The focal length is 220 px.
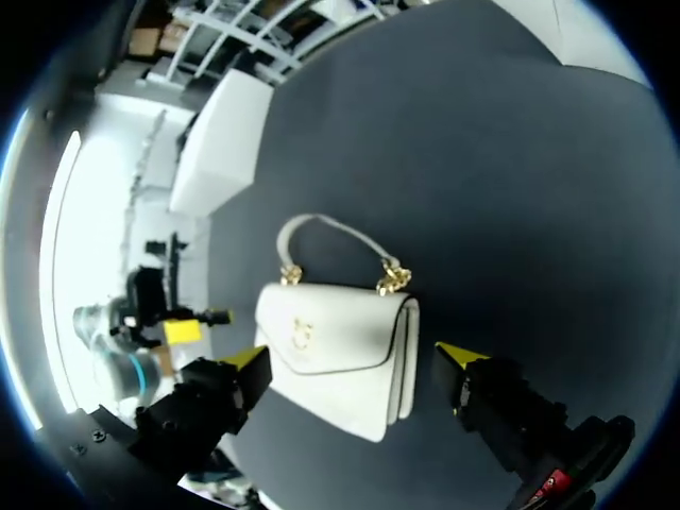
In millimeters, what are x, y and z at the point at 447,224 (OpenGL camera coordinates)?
(88, 36, -191)

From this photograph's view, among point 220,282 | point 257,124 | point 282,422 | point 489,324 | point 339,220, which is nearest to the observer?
point 489,324

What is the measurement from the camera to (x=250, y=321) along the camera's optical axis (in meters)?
0.391

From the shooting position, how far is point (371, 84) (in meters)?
0.255

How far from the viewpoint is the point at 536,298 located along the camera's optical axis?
13.7cm

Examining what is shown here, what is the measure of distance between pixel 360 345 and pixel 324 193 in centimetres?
20.2

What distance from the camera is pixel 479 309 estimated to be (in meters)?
0.167

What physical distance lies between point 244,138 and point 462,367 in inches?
21.34

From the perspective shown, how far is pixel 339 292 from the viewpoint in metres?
0.198

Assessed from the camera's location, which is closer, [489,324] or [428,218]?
[489,324]

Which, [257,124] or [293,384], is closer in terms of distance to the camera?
[293,384]

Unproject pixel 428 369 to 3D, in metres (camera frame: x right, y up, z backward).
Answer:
(0.074, -0.100, -0.189)

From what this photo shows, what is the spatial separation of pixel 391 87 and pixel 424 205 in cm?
18.6

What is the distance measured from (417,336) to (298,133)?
371 millimetres

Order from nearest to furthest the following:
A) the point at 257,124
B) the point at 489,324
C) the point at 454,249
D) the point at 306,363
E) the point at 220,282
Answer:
the point at 489,324 → the point at 454,249 → the point at 306,363 → the point at 257,124 → the point at 220,282

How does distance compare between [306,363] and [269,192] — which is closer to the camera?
[306,363]

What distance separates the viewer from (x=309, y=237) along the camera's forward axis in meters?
0.300

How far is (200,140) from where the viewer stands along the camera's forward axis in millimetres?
332

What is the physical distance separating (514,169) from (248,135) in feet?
1.664

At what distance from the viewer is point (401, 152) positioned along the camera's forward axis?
0.223 meters

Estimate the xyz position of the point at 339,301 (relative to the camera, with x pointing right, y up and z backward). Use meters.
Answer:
(-0.010, -0.032, -0.191)

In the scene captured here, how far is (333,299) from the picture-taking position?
195mm

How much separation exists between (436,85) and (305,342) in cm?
32.9
